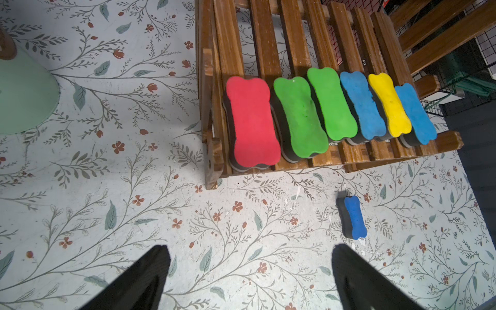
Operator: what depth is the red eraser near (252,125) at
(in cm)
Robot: 13.1
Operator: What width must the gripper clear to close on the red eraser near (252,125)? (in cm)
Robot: 3.6
